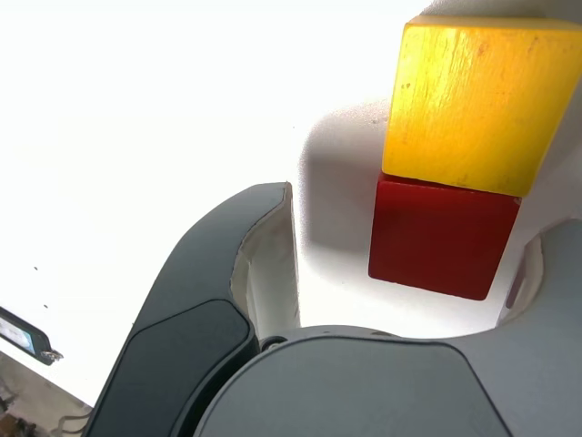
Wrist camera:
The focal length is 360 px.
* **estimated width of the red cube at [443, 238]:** 4 centimetres
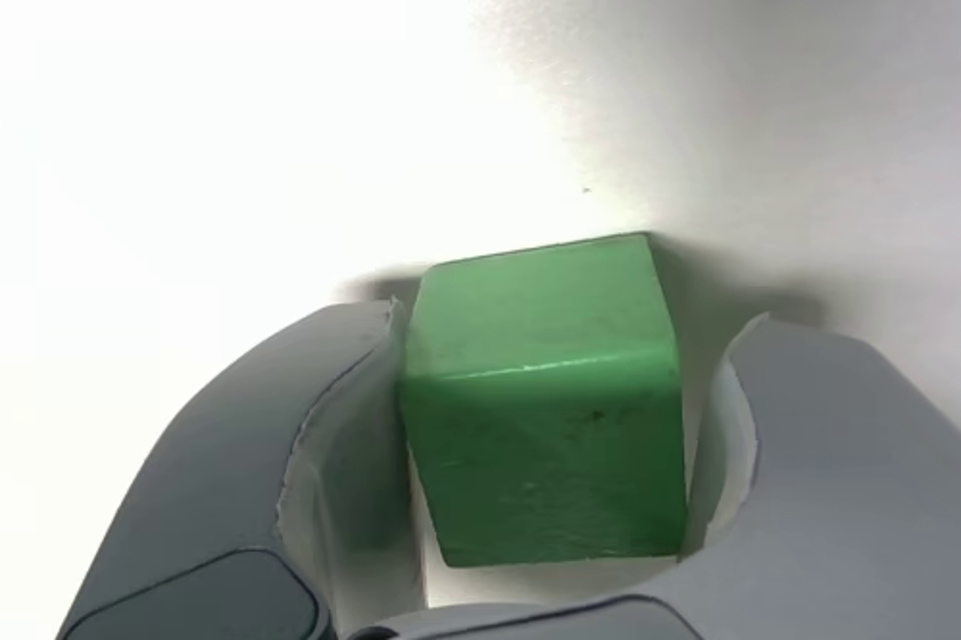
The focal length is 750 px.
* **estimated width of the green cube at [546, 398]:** 4 centimetres
